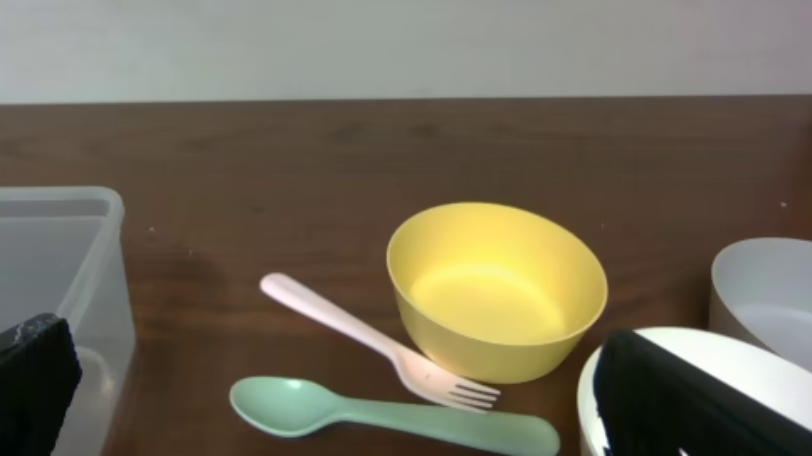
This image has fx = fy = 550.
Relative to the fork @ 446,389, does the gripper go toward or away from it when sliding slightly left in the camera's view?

away from

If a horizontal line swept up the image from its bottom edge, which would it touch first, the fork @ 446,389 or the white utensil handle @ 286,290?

the fork

